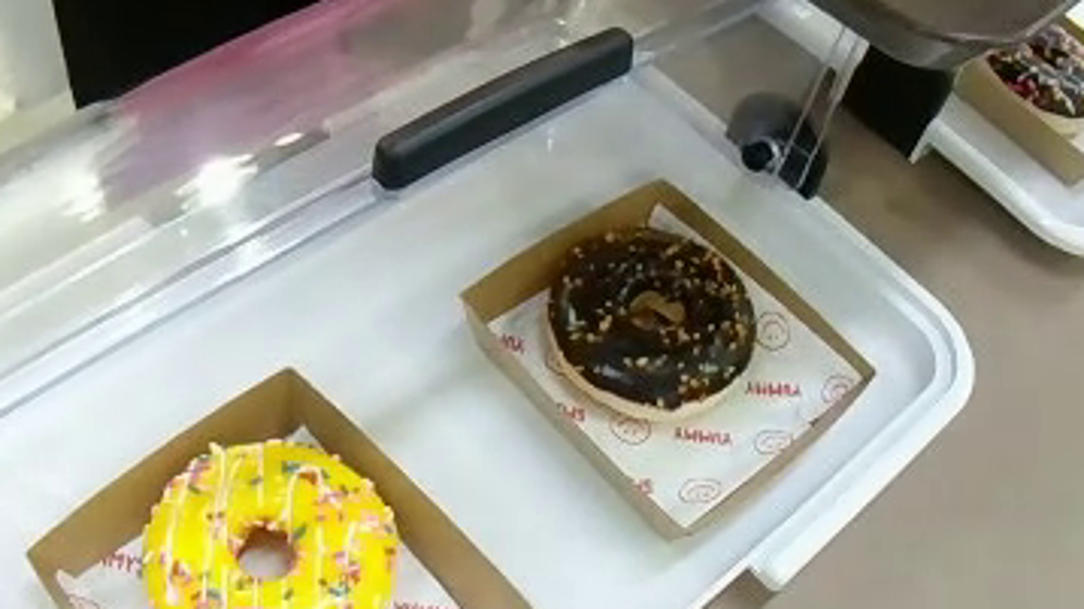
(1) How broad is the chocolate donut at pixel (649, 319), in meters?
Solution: 0.092 m.
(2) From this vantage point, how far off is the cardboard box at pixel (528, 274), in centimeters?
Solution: 48.6 cm.
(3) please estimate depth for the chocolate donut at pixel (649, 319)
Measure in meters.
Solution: 0.476 m.
